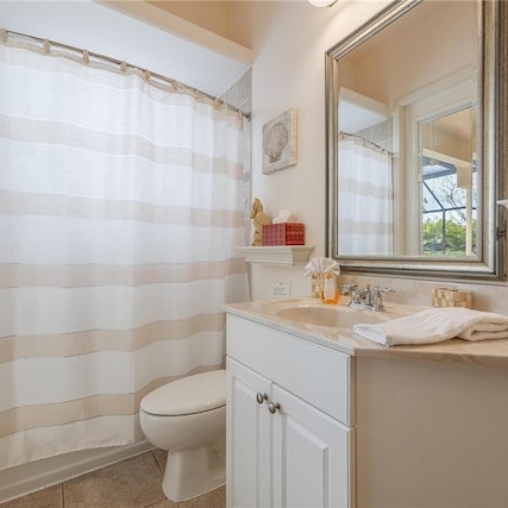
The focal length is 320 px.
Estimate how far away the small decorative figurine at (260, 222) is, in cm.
179.4
